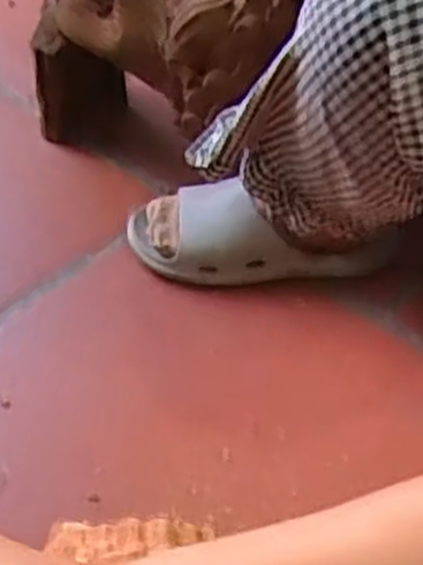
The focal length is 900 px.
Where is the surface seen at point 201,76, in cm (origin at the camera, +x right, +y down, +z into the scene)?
(-1.1, -18.5, 83.0)

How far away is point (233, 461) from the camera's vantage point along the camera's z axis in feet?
2.35

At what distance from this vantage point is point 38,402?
29.10 inches

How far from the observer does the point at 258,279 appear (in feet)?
2.78

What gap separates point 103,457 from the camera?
718 mm

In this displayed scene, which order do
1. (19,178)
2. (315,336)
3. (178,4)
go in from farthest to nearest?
1. (19,178)
2. (178,4)
3. (315,336)

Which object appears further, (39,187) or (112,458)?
(39,187)

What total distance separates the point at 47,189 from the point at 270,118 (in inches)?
16.19

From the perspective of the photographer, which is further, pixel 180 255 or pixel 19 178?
pixel 19 178

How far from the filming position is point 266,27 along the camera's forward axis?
80.1 centimetres

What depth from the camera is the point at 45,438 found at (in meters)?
0.72

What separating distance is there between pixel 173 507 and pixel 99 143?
18.36 inches

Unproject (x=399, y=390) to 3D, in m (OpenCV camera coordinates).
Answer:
(0.155, 0.090, 0.763)

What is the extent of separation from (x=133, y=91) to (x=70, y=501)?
519mm

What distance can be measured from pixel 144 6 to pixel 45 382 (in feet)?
1.17

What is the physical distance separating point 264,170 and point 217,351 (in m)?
0.17

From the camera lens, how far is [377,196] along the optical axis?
571 mm

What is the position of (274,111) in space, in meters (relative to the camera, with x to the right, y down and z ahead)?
(0.040, -0.110, 0.601)

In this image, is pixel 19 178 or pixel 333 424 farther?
pixel 19 178

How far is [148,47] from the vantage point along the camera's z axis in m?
0.85

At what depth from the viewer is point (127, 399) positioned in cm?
74.7

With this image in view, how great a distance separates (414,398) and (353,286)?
146 mm

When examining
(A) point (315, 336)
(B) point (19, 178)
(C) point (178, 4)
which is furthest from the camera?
(B) point (19, 178)
